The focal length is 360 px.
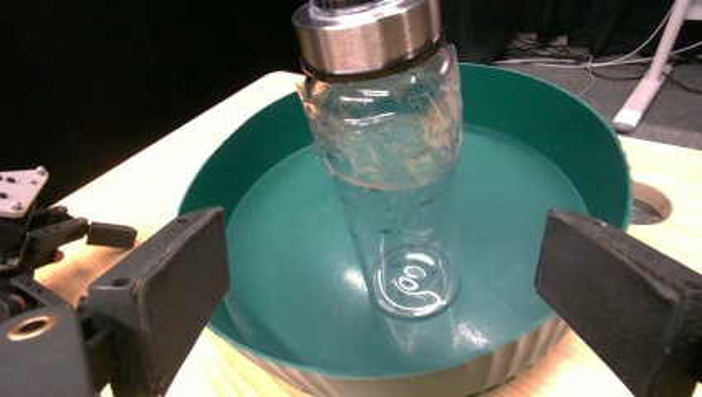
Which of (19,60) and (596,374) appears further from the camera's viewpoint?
(19,60)

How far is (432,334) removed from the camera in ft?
0.664

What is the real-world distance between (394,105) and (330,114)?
0.074 feet

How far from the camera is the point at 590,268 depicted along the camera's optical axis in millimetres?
77

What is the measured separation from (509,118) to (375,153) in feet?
0.717

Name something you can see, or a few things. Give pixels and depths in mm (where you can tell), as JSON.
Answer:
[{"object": "round green basin", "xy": [537, 108], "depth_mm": 272}, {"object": "clear glass bottle", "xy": [389, 166]}]

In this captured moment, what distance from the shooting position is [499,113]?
0.306 meters

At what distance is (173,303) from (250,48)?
1.380m

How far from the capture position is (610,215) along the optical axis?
19.4 cm

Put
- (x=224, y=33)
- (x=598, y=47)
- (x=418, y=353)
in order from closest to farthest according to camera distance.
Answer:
(x=418, y=353)
(x=224, y=33)
(x=598, y=47)

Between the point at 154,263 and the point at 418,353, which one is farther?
the point at 418,353

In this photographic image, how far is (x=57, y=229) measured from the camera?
31.3cm

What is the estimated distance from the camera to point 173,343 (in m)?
0.070

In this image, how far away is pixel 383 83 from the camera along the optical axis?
0.114m

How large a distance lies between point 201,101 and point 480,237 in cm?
119.8

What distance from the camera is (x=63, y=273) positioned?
35.3cm

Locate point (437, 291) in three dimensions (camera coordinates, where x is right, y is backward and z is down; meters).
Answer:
(0.048, -0.196, 0.051)

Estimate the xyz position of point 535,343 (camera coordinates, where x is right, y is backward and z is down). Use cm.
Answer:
(7.8, -15.0, 6.1)
